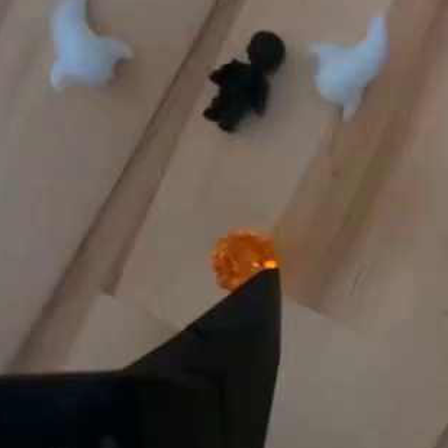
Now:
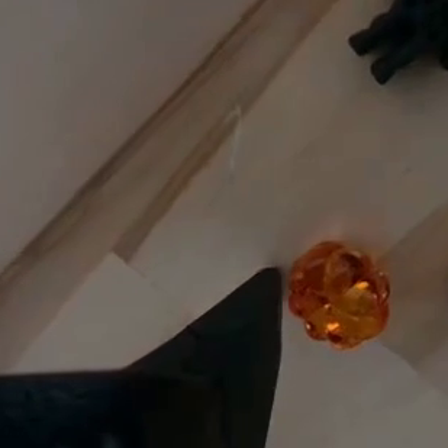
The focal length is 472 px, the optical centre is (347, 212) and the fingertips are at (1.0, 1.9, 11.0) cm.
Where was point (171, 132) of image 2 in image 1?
[124, 200]
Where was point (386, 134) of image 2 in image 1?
[244, 161]
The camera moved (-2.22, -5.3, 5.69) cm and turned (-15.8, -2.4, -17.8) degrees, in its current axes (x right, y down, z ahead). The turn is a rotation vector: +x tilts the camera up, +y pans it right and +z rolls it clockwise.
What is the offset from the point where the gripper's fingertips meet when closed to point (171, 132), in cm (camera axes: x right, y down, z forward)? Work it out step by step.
In image 1: (124, 200)
Lens distortion: small
Without the rotation = (124, 200) rotated by (15.8, 2.4, 17.8) degrees = (169, -1)
Parallax in y = -1 - 132 = -133 px
Pixels from centre = -1 - 212 = -213 px
Depth = (focal length * move down - pixels from centre * move ahead) / parallax = (472 * (-5.3) - (-213) * 5.69) / (-133) = (-2501.6 - (-1211.97)) / (-133) = -1289.63 / (-133) = 9.7 cm
Right of the camera = (x - centre x) * depth / focal length = (171 - 347) * 9.7 / 472 = -3.6 cm
Down from the camera = (y - centre y) * depth / focal length = (132 - 212) * 9.7 / 472 = -1.6 cm
From the fingertips = (right, down, depth) - fingertips = (-3.6, -1.6, 9.7) - (1.0, 1.9, 11.0) = (-4.6, -3.5, -1.3) cm
Would closing now pinch that exact spot? no
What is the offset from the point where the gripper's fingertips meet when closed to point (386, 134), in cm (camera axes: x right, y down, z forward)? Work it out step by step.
In image 1: (244, 161)
Lens distortion: small
Without the rotation = (244, 161) rotated by (15.8, 2.4, 17.8) degrees = (300, -4)
Parallax in y = -4 - 134 = -138 px
Pixels from centre = -4 - 212 = -216 px
Depth = (focal length * move down - pixels from centre * move ahead) / parallax = (472 * (-5.3) - (-216) * 5.69) / (-138) = (-2501.6 - (-1229.04)) / (-138) = -1272.56 / (-138) = 9.2 cm
Right of the camera = (x - centre x) * depth / focal length = (386 - 347) * 9.2 / 472 = 0.8 cm
Down from the camera = (y - centre y) * depth / focal length = (134 - 212) * 9.2 / 472 = -1.5 cm
From the fingertips = (right, down, depth) - fingertips = (0.8, -1.5, 9.2) - (1.0, 1.9, 11.0) = (-0.2, -3.4, -1.8) cm
Would closing now pinch that exact spot? no
